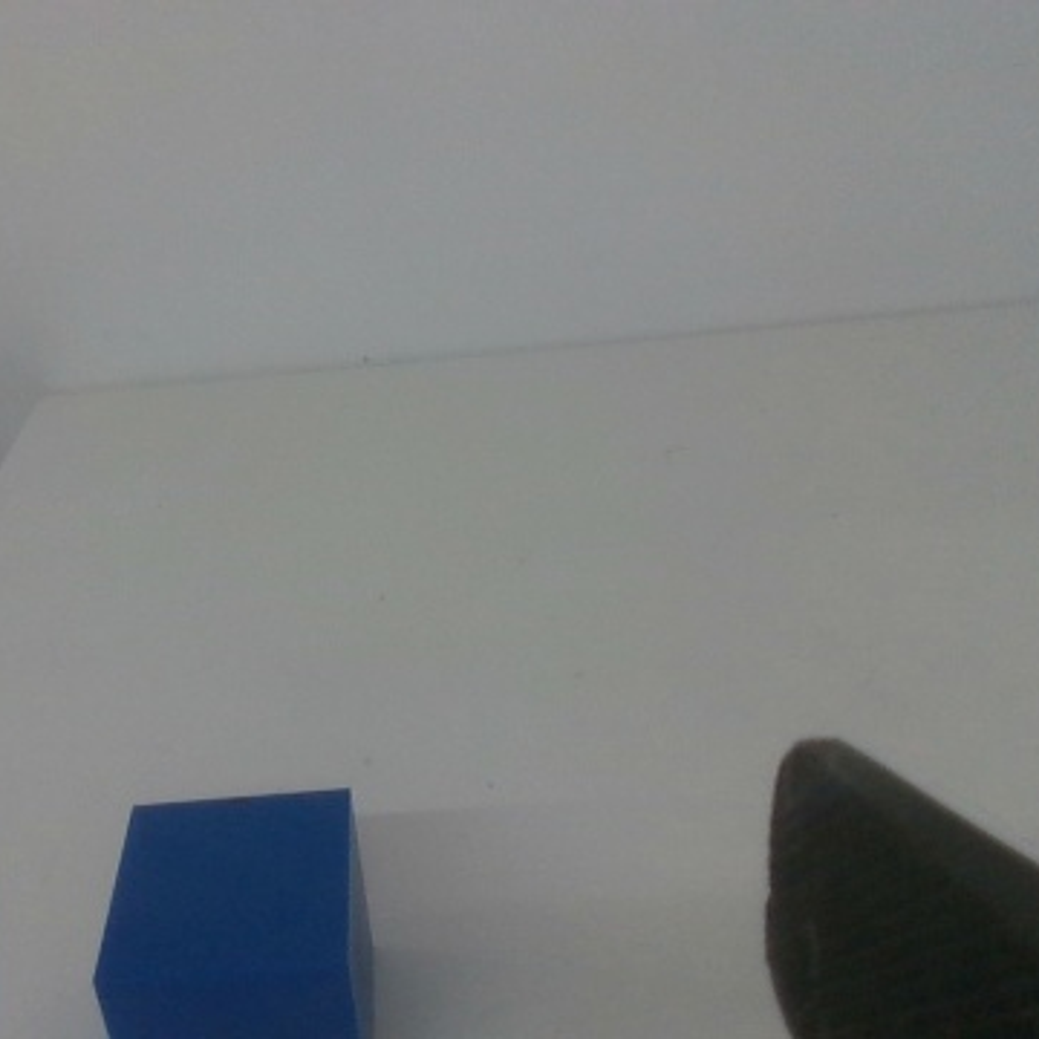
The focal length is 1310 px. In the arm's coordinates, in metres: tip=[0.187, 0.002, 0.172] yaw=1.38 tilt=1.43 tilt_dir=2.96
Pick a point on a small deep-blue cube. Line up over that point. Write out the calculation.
Small deep-blue cube: pixel (238, 919)
Going straight down, the gripper lands: below the image
Gap right in the image: about -0.037 m
Gap up in the image: about 0.105 m
Image right, in the arm's axes = (cos(yaw), sin(yaw)) = (cos(1.38), sin(1.38)) = (0.190, 0.982)
Image up, in the arm's axes = (-sin(yaw), cos(yaw)) = (-0.982, 0.190)
Move = gap right * image right + gap up * image up = -0.037 * (0.190, 0.982) + 0.105 * (-0.982, 0.190) = (-0.110, -0.016) m
Goal = tip + move = (0.187, 0.002) + (-0.110, -0.016) = (0.077, -0.014) m
Length of the move = sqrt((-0.110)^2 + (-0.016)^2) = 0.111 m
Lined up before moving (within 0.02 m)? 0.111 >= 0.02, so no
